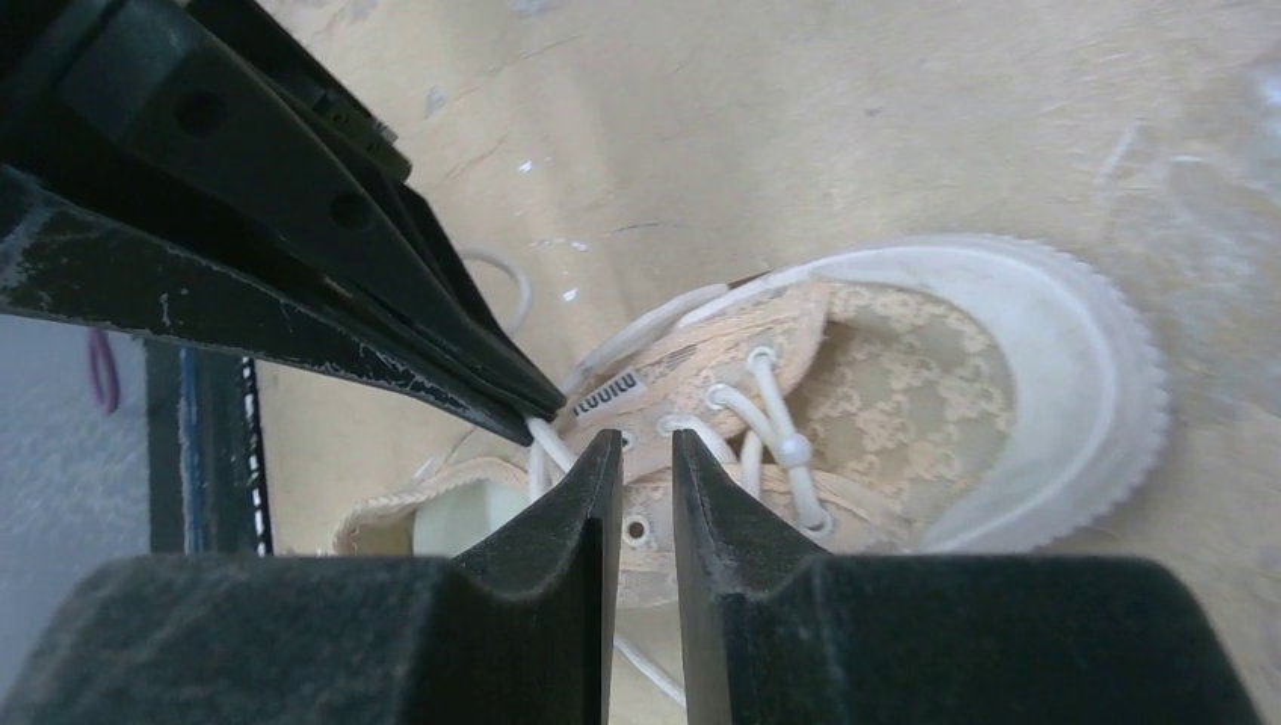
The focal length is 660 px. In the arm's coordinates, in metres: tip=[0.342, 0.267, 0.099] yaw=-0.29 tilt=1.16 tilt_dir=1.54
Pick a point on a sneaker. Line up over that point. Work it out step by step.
Sneaker: at (914, 384)
Going straight down, the gripper lands at: (777, 460)
Offset right in the picture ≈ 0.051 m
Offset up in the picture ≈ 0.016 m
Picture right, in the arm's axes = (cos(yaw), sin(yaw)) = (cos(-0.29), sin(-0.29)) = (0.958, -0.286)
Picture up, in the arm's axes = (-sin(yaw), cos(yaw)) = (0.286, 0.958)
Move = offset right × picture right + offset up × picture up = 0.051 × (0.958, -0.286) + 0.016 × (0.286, 0.958) = (0.053, 0.001) m
Target = tip + move = (0.342, 0.267) + (0.053, 0.001) = (0.395, 0.268) m
Distance to move = √(0.053² + 0.001²) = 0.053 m
Already lined up (within 0.02 m)? 0.053 ≥ 0.02, so no
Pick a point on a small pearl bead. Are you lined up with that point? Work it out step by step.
Small pearl bead: at (793, 452)
Going straight down, the gripper lands at: (777, 460)
Offset right in the picture ≈ 0.025 m
Offset up in the picture ≈ -0.002 m
Picture right, in the arm's axes = (cos(yaw), sin(yaw)) = (cos(-0.29), sin(-0.29)) = (0.958, -0.286)
Picture up, in the arm's axes = (-sin(yaw), cos(yaw)) = (0.286, 0.958)
Move = offset right × picture right + offset up × picture up = 0.025 × (0.958, -0.286) + (-0.002) × (0.286, 0.958) = (0.023, -0.009) m
Target = tip + move = (0.342, 0.267) + (0.023, -0.009) = (0.365, 0.258) m
Distance to move = √(0.023² + (-0.009)²) = 0.025 m
Lined up (within 0.02 m)? 0.025 ≥ 0.02, so no
